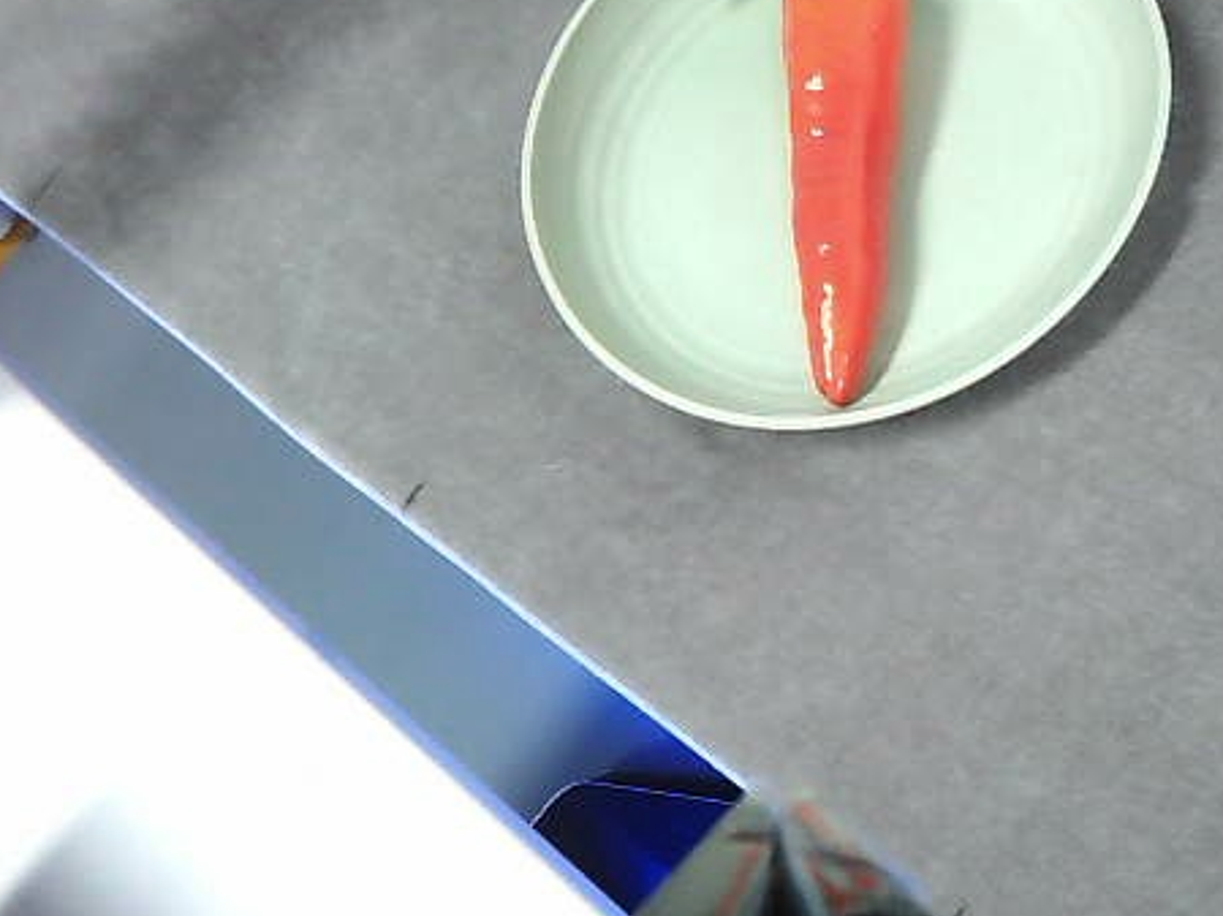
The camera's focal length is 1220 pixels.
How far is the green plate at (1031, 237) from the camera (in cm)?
37.4
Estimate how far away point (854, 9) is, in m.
0.366
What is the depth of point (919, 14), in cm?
40.2
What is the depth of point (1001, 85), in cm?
38.5
